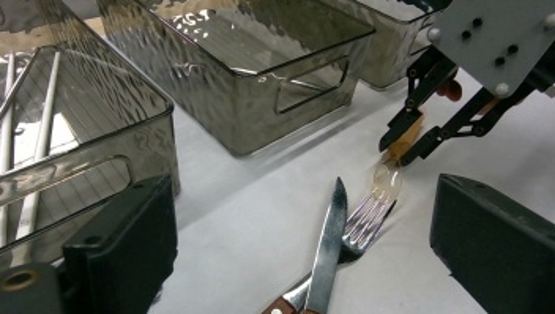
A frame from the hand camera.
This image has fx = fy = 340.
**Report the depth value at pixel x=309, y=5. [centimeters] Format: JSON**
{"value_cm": 34.7}

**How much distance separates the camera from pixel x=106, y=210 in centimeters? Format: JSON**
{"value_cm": 7.7}

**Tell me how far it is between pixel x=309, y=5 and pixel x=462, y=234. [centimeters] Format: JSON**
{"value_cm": 31.6}

